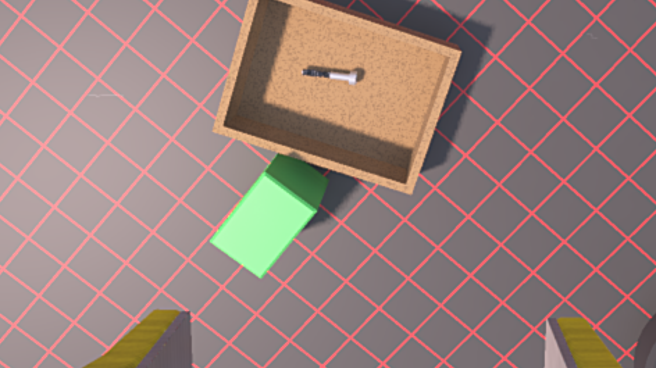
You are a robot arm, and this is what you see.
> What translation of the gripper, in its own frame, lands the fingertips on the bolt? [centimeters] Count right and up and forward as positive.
[-3.6, 3.2, 22.0]
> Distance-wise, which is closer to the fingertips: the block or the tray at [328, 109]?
block
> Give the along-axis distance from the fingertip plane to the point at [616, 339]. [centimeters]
24.1
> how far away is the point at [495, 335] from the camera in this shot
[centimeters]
38.4
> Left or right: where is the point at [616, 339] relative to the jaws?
right
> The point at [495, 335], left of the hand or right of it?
right
